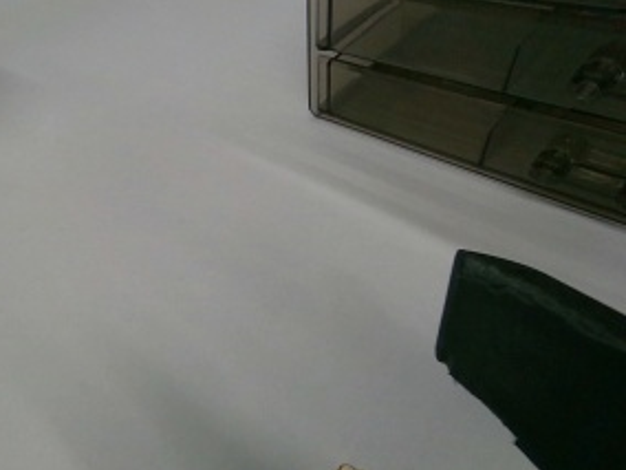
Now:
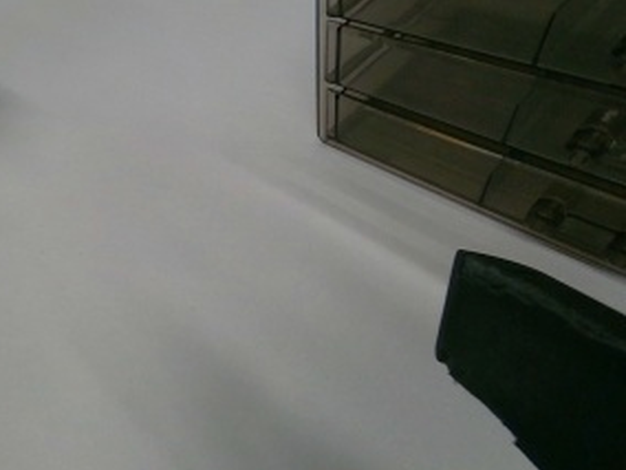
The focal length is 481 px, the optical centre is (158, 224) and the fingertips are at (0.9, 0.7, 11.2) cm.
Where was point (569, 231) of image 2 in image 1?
[577, 180]
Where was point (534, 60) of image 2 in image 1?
out of view
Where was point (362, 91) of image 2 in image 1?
[360, 55]
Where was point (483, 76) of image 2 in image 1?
[483, 18]
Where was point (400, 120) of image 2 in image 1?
[396, 80]
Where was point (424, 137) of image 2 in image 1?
[422, 98]
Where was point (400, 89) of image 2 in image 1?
[400, 48]
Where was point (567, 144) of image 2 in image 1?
[573, 79]
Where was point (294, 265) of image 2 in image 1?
[290, 236]
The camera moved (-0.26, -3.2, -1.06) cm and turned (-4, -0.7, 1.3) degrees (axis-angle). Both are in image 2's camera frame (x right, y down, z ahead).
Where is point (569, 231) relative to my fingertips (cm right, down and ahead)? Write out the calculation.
In image 1: (577, 180)
Lens distortion: small
With the camera's turn undone = (577, 180) rotated by (4, 0.7, -1.3) degrees = (590, 135)
Shift in y = 135 - 231 = -96 px
Pixels from centre = 135 - 224 = -89 px
Depth = (focal length × move down - pixels from centre × move ahead) / shift = (481 × (-3.2) - (-89) × (-1.06)) / (-96) = (-1539.2 - 94.34) / (-96) = -1633.54 / (-96) = 17.0 cm
Right of the camera ≈ 14.7 cm
Down from the camera ≈ 0.2 cm
From the fingertips = (right, down, depth) - fingertips = (14.7, 0.2, 17.0) - (0.9, 0.7, 11.2) = (13.8, -0.5, 5.8) cm
If I closed now, would that point be between the fingertips? no
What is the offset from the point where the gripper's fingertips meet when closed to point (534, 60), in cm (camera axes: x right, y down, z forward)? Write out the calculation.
In image 1: out of view, so can't triangulate
Estimated depth ≈ 15.1 cm
Right of the camera ≈ 12.0 cm
Down from the camera ≈ -5.2 cm
From the fingertips = (right, down, depth) - fingertips = (12.0, -5.2, 15.1) - (0.9, 0.7, 11.2) = (11.1, -5.9, 3.9) cm
If I closed now, would that point be between the fingertips? no
